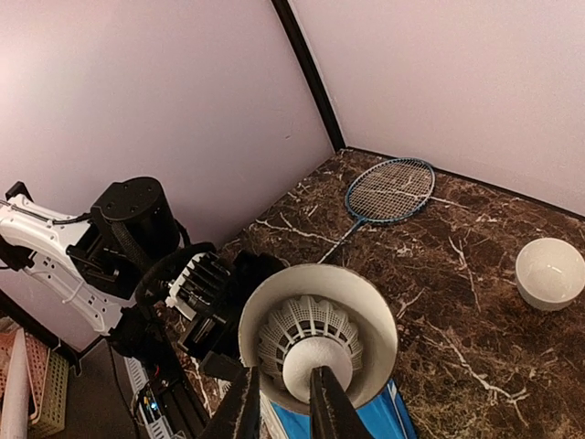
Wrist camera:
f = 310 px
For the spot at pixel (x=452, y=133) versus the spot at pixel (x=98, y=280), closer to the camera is the spot at pixel (x=98, y=280).
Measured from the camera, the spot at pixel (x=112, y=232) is 23 centimetres away.
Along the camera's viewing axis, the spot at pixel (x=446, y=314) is 43 centimetres out.
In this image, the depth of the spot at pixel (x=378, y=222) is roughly 64 centimetres.
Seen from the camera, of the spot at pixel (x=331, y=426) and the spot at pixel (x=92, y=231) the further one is the spot at pixel (x=92, y=231).
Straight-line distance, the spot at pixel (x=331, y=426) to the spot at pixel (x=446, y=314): 45 centimetres.
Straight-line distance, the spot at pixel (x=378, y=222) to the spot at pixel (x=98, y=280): 53 centimetres.
